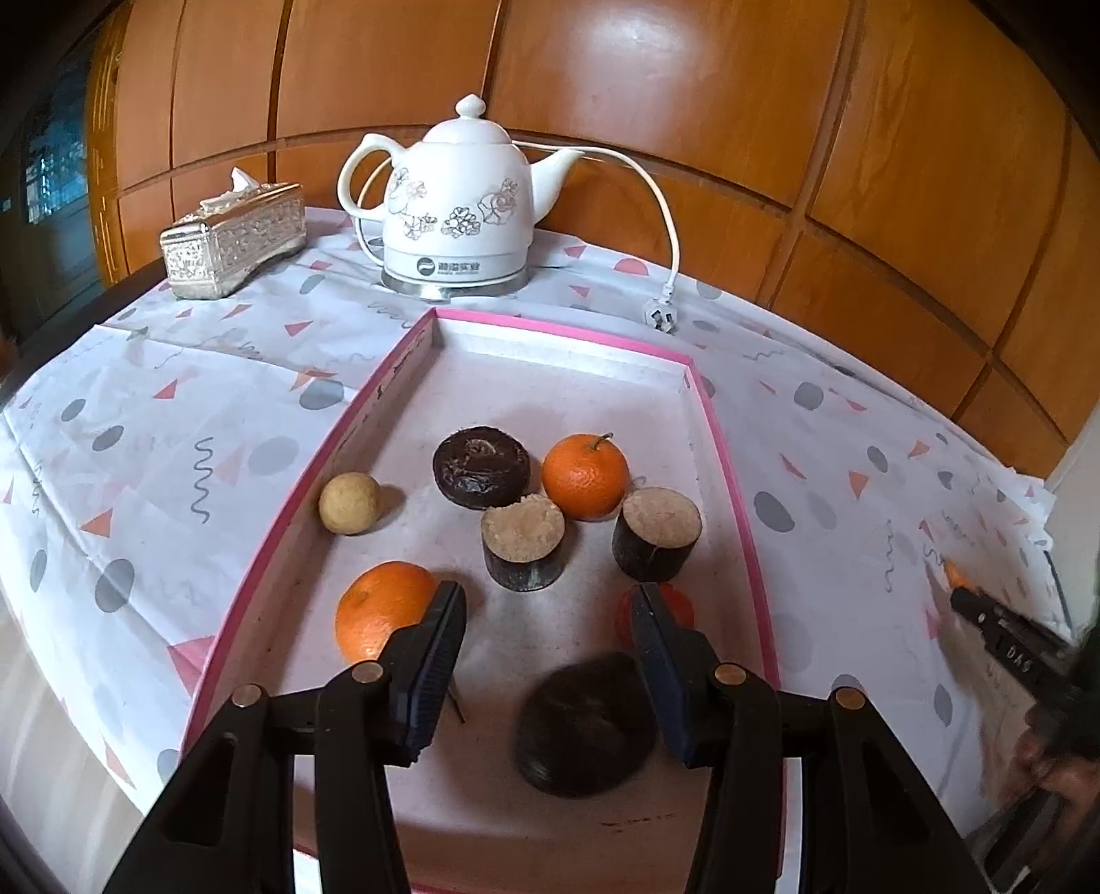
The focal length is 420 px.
[request] Subtracting the camera distance of the small pale fruit at [349, 504] from that of the white kettle, is the result positive or negative? Return JSON.
[reply] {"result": "positive"}
[request] Which would a tape measure from the camera show a bigger reading for, the white kettle or the small pale fruit at [349, 504]? Return JSON.
[reply] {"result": "the white kettle"}
[request] Looking at this photo's reflection in a mirror, which side of the picture is the small pale fruit at [349, 504] on, right or left? Return JSON.
[reply] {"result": "right"}
